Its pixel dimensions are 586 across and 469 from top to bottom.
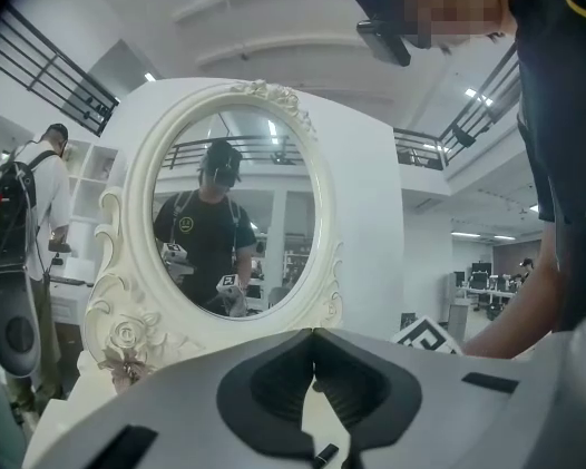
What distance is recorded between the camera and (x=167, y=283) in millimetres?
256

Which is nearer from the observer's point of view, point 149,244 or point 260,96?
point 149,244

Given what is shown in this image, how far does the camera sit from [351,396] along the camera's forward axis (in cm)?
5.9

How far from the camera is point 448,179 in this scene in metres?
2.464

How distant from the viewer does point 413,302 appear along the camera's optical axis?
323.4 centimetres

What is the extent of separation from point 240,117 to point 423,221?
4615mm

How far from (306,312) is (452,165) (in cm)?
378.8

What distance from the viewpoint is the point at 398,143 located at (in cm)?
292.7

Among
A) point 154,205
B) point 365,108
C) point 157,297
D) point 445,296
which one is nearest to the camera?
point 157,297

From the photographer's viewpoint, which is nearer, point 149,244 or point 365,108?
point 149,244

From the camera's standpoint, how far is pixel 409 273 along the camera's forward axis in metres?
3.362

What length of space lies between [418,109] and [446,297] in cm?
458.5

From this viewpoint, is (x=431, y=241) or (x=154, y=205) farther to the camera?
(x=431, y=241)

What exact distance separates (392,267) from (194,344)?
91.4 cm

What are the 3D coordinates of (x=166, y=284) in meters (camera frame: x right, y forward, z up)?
(-0.223, 0.252, -0.083)

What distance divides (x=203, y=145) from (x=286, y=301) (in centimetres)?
46.3

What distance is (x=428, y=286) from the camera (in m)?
3.261

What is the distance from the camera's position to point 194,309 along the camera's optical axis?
28.6 cm

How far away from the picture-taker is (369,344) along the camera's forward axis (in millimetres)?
72

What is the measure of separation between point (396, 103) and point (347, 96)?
1.243m

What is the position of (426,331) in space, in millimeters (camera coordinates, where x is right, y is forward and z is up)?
(161, 149, -116)

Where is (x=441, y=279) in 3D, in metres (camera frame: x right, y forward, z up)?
(3.766, 3.266, -1.075)

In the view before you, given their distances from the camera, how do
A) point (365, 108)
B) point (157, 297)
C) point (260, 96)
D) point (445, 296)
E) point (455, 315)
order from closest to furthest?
1. point (157, 297)
2. point (260, 96)
3. point (455, 315)
4. point (445, 296)
5. point (365, 108)
